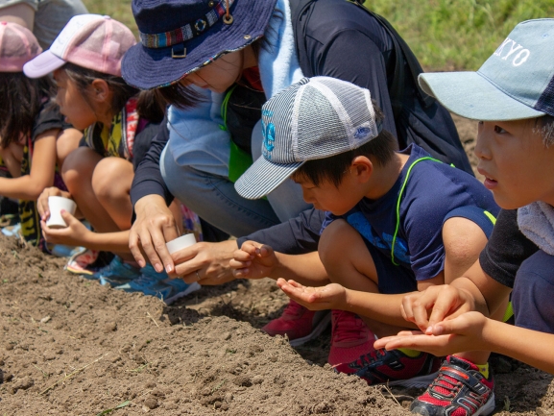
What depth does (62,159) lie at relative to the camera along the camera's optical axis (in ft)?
12.5

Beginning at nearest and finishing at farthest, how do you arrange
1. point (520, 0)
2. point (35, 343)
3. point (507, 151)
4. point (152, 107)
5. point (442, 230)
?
point (507, 151), point (442, 230), point (35, 343), point (152, 107), point (520, 0)

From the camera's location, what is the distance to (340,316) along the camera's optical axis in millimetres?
2584

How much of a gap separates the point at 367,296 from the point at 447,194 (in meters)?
0.40

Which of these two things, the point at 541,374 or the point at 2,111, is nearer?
the point at 541,374

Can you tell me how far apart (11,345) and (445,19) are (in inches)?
169

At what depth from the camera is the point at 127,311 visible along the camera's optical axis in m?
2.98

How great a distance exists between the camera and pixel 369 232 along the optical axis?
2.43 metres

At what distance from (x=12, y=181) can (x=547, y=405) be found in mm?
2849

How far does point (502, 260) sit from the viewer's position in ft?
6.65

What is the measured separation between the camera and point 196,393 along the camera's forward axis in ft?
7.23

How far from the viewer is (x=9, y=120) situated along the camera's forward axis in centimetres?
388

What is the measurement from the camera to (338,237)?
97.0 inches

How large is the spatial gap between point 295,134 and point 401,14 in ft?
13.6

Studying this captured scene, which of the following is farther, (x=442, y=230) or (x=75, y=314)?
(x=75, y=314)

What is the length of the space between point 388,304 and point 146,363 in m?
0.87

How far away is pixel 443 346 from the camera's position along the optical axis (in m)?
1.69

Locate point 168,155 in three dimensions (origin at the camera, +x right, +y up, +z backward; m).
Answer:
(-0.48, 0.23, -3.13)

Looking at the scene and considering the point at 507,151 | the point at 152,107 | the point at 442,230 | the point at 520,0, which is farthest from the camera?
the point at 520,0

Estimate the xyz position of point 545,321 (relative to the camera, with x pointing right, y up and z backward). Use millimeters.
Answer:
(706, -298, -1883)

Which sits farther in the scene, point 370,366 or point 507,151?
point 370,366

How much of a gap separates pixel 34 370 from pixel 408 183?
144 centimetres

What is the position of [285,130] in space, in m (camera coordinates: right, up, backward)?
(0.03, 0.24, -2.21)
